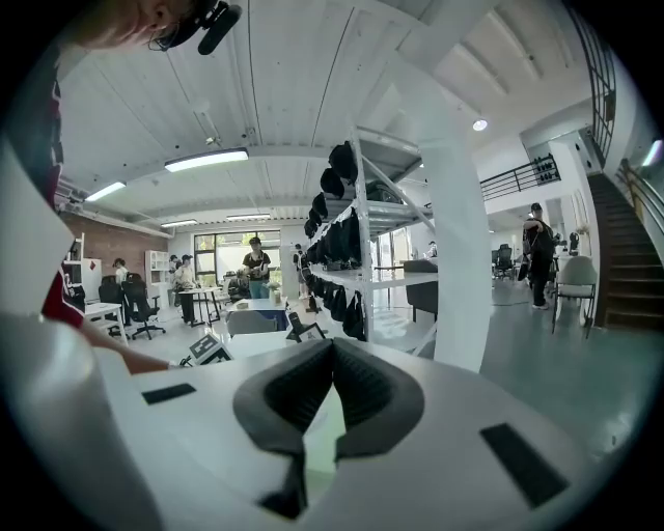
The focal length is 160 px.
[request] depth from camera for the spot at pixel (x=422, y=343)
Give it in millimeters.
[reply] about 813 millimeters
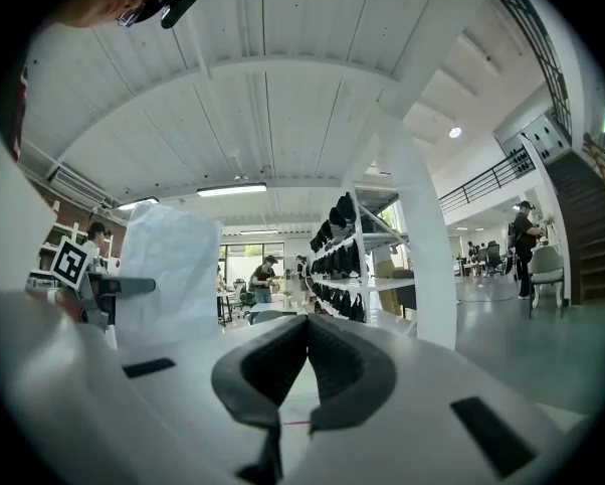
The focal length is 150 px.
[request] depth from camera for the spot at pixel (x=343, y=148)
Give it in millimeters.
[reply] about 1969 millimeters
